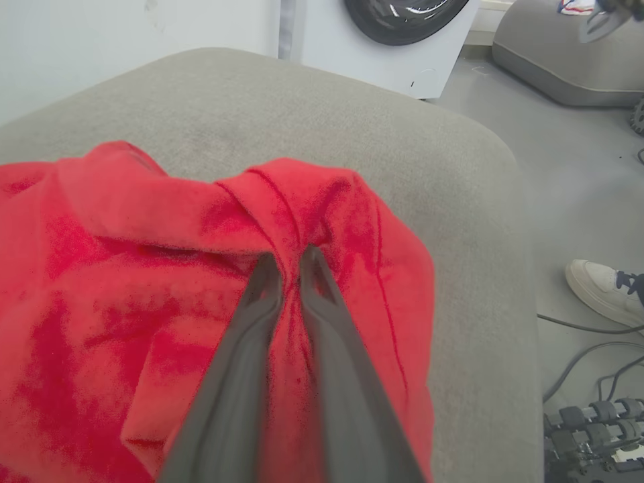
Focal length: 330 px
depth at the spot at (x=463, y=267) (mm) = 251
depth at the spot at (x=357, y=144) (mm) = 338
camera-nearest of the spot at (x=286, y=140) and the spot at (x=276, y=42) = spot at (x=286, y=140)
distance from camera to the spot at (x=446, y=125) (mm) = 416
